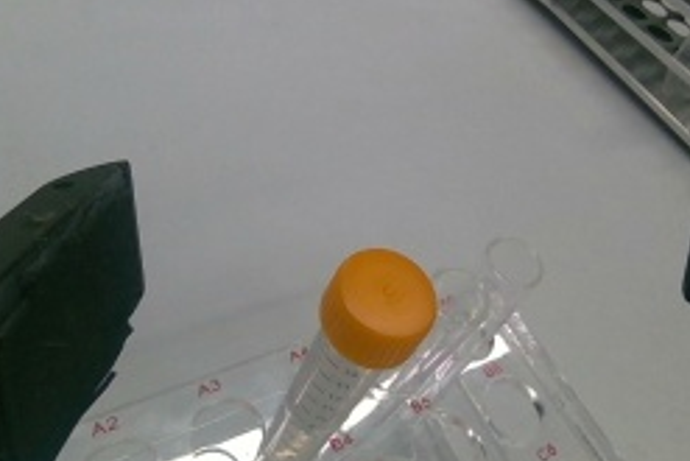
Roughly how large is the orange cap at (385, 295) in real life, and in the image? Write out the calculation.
True size ≈ 2.3 cm
Edges: (342, 354), (412, 260)
Size in the image = √((412 − 342)² + (354 − 260)²) = 117 px
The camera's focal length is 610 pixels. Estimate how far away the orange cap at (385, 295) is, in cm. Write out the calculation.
Depth = focal length × true size ÷ size in the image = 610 × 2.3 ÷ 117 = 12.0 cm
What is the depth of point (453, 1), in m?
0.44
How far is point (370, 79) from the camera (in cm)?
35.6
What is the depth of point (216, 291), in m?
0.24
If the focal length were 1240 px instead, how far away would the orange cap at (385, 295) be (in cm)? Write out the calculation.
Depth = focal length × true size ÷ size in the image = 1240 × 2.3 ÷ 117 = 24.4 cm
